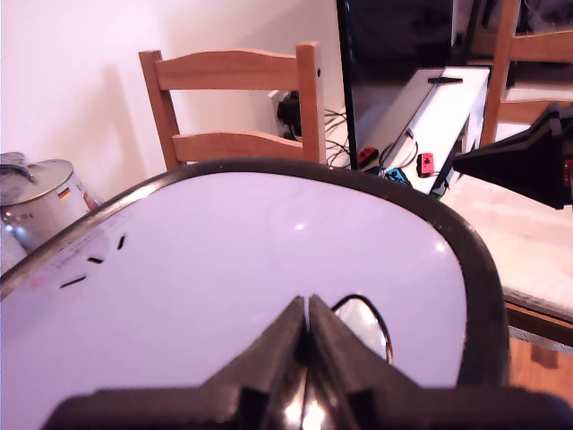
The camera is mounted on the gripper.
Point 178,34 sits 0.751m from the camera.
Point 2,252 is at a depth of 0.382m.
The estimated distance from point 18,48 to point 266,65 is 0.327m.
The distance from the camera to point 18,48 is 0.534m.
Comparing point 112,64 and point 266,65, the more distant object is point 112,64.
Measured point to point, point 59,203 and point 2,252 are 0.070m apart.
